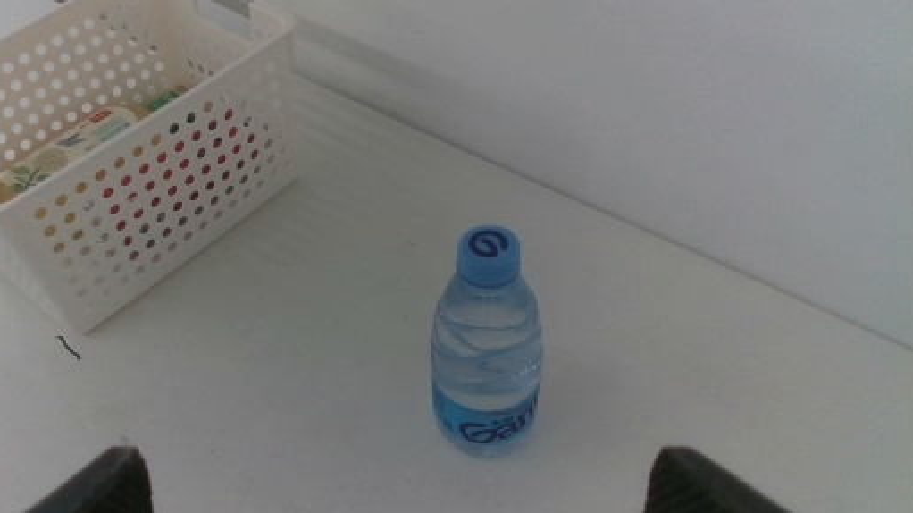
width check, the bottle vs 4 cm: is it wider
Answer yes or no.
Yes.
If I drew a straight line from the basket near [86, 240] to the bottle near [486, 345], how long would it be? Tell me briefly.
approx 28.4 cm
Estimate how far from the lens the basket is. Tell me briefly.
I'd say 54.9 cm.
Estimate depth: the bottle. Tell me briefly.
It's roughly 43.7 cm from the lens.
